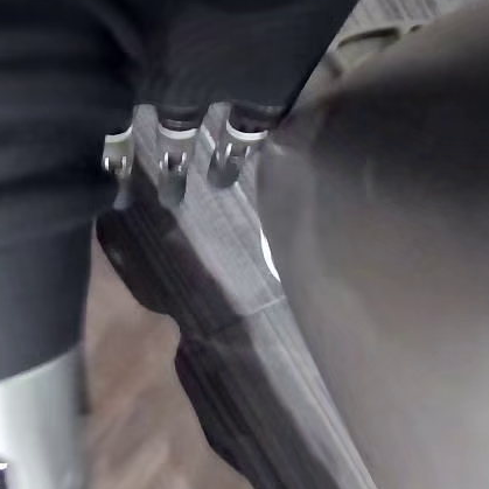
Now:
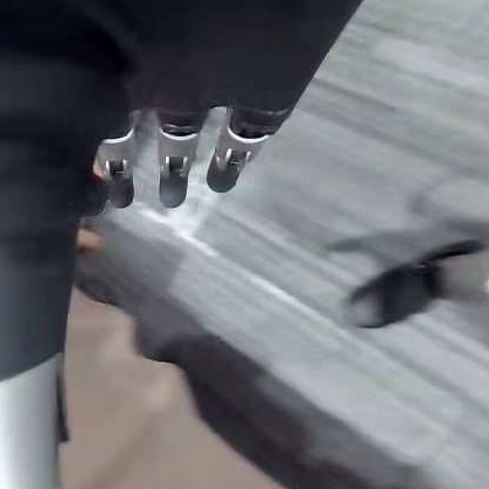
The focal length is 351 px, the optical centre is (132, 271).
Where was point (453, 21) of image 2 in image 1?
out of view
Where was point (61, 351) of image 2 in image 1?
on the gripper
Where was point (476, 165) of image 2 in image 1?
out of view
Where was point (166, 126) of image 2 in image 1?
on the gripper
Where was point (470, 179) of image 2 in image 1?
out of view
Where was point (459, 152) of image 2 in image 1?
out of view
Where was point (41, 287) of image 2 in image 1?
on the gripper
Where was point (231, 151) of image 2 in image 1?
on the gripper
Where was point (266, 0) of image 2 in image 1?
on the gripper
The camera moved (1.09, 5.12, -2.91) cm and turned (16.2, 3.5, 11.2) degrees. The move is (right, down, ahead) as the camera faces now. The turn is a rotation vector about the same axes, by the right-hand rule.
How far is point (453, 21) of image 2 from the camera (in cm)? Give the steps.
Match in image 1: out of view, so can't triangulate
Depth ≈ 51.2 cm
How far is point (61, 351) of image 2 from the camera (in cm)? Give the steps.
Match in image 1: it moves with the camera, so can't triangulate
Depth ≈ 7.5 cm
